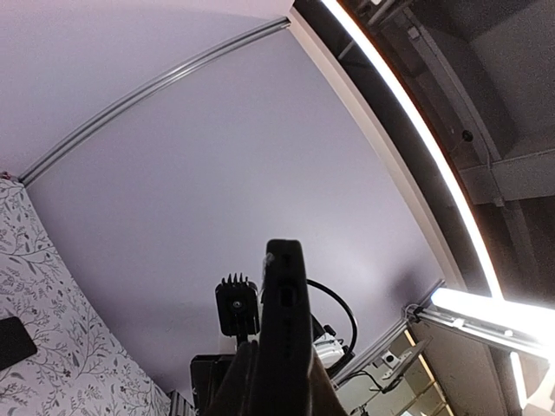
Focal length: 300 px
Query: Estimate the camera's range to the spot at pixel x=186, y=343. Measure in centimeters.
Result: 71.6cm
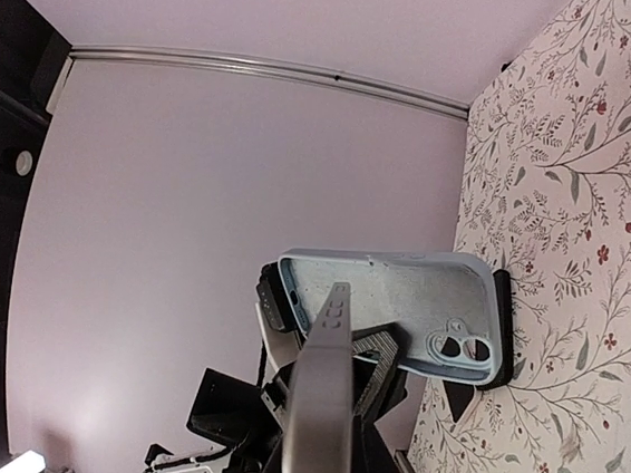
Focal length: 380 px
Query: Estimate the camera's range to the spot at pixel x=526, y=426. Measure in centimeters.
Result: 32.0cm
